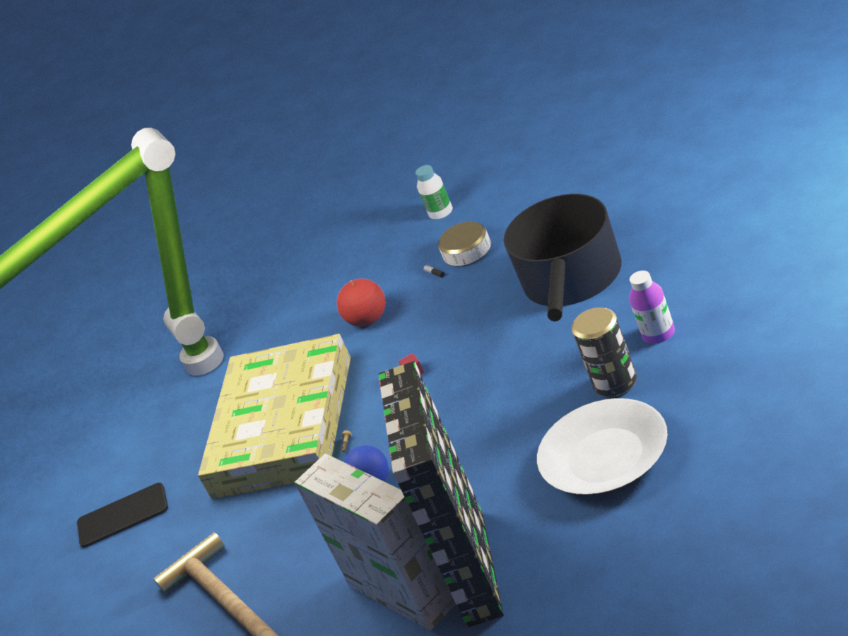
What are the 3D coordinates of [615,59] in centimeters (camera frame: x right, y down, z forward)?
(35.9, -48.4, 328.6)

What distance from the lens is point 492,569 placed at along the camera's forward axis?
2337 millimetres

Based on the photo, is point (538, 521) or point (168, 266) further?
point (168, 266)

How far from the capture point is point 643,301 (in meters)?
2.567

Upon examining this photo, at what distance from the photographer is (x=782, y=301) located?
2.588m

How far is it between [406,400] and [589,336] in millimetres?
368

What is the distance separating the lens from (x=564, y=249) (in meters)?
2.866

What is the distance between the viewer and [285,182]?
3347 millimetres

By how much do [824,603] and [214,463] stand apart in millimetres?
970

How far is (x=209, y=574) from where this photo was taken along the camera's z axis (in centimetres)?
251.0

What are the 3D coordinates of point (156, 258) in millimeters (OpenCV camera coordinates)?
(-501, -112, 3291)

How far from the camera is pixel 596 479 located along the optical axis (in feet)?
7.949

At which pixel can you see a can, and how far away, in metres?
[604,352], 2.495 metres

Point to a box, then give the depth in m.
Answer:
(375, 540), 2.235 m

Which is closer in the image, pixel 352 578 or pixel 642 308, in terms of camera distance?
pixel 352 578

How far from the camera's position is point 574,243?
2.870 meters

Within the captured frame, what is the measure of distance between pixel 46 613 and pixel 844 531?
1171 mm

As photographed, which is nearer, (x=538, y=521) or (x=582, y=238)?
(x=538, y=521)

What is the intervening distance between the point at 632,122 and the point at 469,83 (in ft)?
1.401
